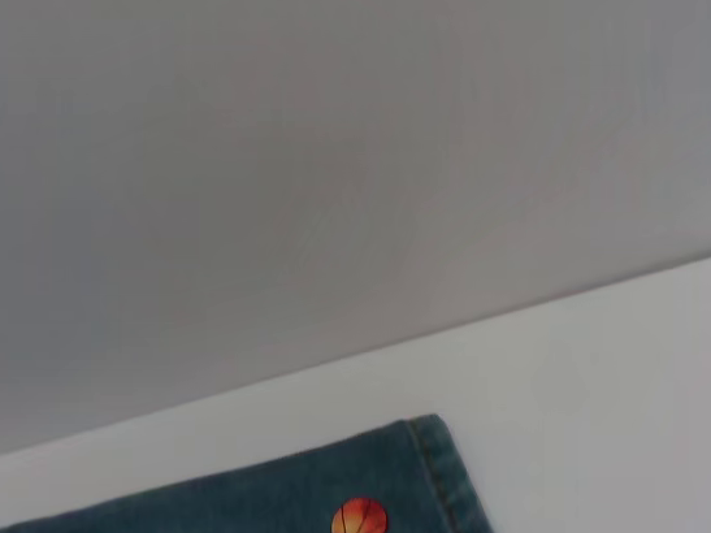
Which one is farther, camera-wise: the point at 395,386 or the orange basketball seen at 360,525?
the point at 395,386
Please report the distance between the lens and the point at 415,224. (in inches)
16.8 in
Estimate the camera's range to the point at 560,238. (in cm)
44.9 cm
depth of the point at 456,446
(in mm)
411 mm
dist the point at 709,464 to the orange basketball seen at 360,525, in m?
0.163 m
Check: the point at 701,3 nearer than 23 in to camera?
yes
